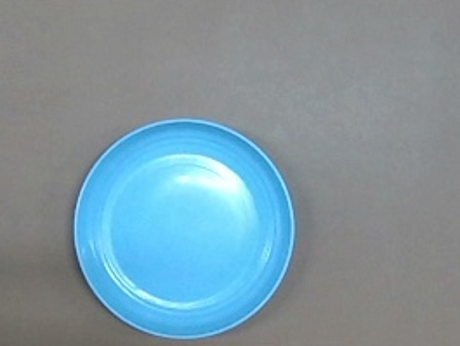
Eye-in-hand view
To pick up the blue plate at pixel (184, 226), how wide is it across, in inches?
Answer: I'd say 7.8 inches.
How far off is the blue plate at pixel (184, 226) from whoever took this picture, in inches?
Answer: It's 24.4 inches away.
